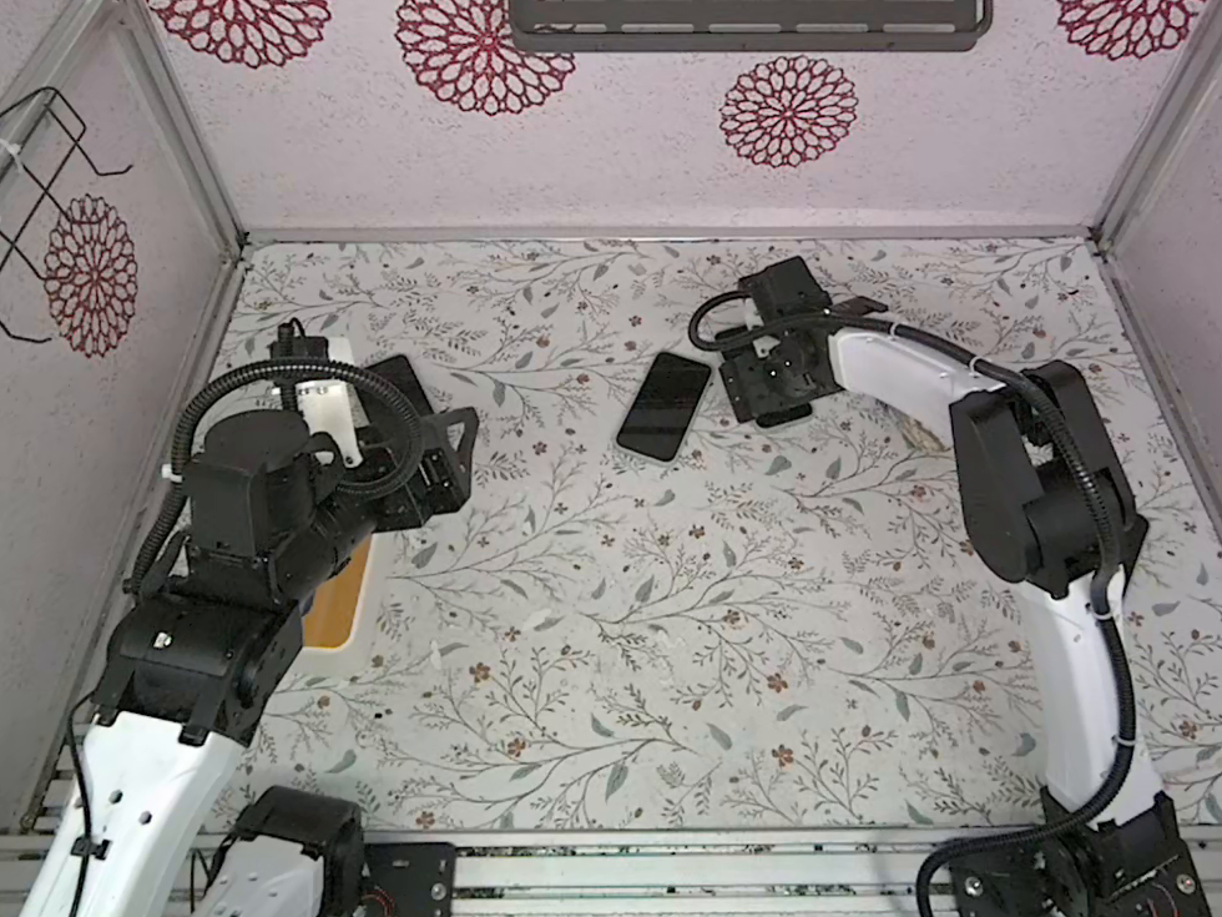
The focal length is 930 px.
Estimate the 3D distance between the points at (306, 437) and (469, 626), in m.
0.442
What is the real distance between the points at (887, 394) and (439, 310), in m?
0.609
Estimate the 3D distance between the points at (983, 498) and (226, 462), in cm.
46.6
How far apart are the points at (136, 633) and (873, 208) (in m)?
1.030
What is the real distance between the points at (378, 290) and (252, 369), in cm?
70.5
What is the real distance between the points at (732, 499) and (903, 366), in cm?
34.3
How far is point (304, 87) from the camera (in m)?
1.097
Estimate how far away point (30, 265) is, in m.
0.792
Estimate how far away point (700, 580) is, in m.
0.936
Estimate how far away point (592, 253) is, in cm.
122.2
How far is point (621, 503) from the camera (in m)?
0.992
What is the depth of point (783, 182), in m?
1.236
